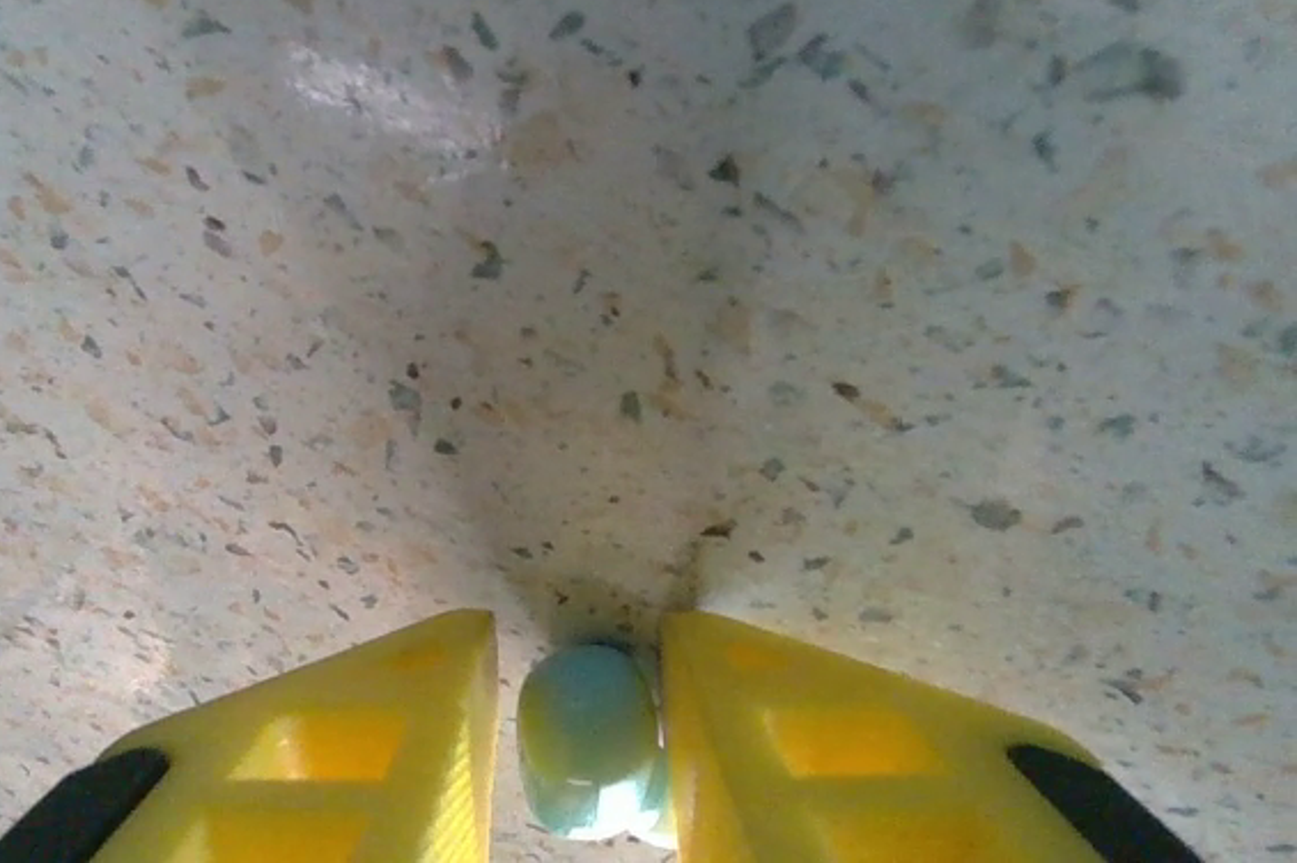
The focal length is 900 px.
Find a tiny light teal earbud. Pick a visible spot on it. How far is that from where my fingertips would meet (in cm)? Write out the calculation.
Where the fingertips would meet: pixel (579, 655), depth ≈ 9.3 cm
Tiny light teal earbud: pixel (595, 783), depth ≈ 8.5 cm
Ahead = object depth − fingertip depth = 8.5 − 9.3 = -0.8 cm
Right of the fingertips ≈ 0.1 cm
Down from the fingertips ≈ 0.9 cm
Total distance = √(ahead² + right² + down²) = √((-0.8)² + 0.1² + 0.9²) = 1.2 cm
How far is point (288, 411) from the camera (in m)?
0.09
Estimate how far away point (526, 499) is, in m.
0.09
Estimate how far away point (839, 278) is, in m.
0.06
